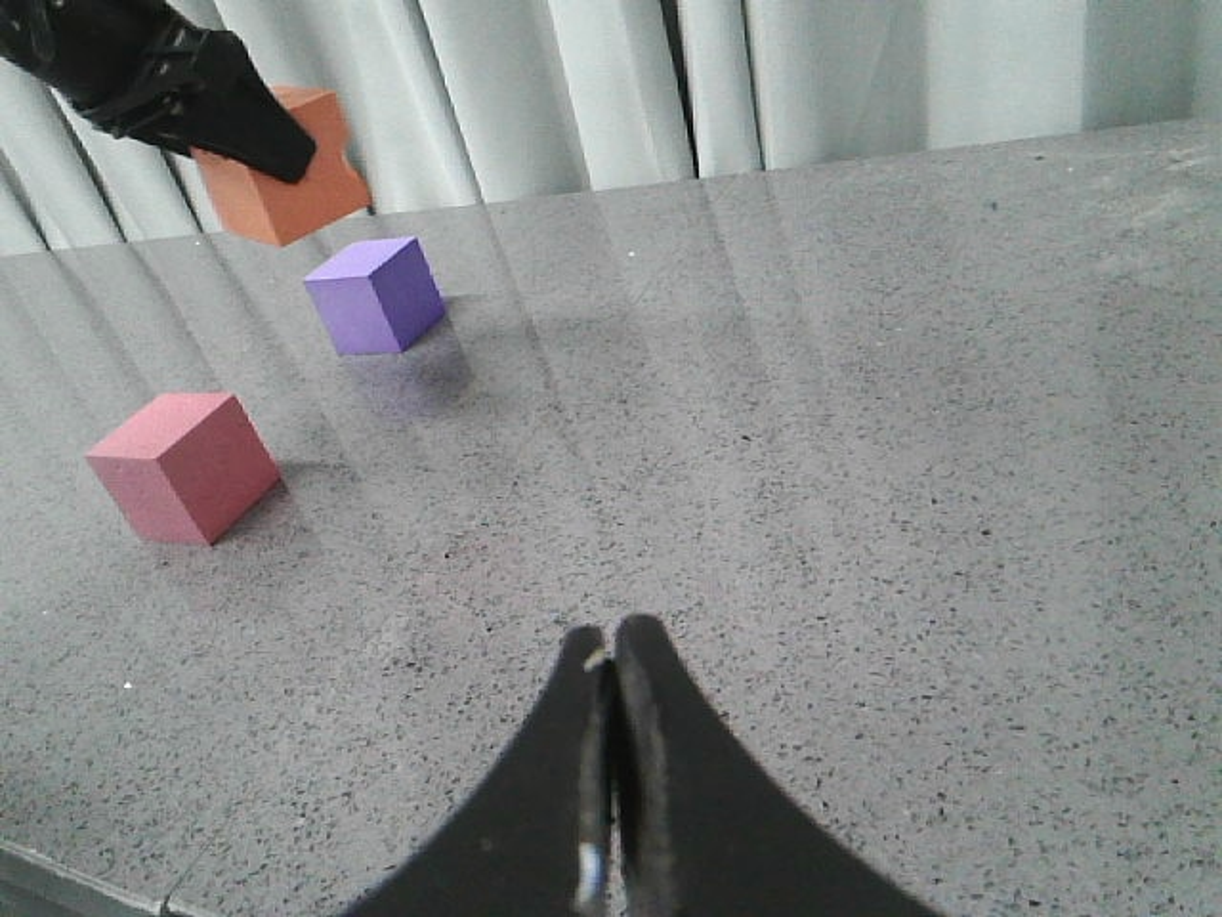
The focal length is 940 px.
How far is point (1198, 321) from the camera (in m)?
0.43
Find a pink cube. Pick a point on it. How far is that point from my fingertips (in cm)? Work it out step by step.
Where the fingertips would meet: at (629, 694), depth: about 11.7 cm
Pink cube: at (188, 463), depth: about 48.2 cm
Ahead = object depth - fingertip depth = 48.2 - 11.7 = 36.5 cm
Right of the fingertips: about -21.5 cm
Down from the fingertips: about -1.8 cm
Total distance = sqrt(ahead^2 + right^2 + down^2) = sqrt(36.5^2 + (-21.5)^2 + (-1.8)^2) = 42.4 cm
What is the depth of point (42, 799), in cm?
37.5
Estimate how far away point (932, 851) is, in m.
0.27
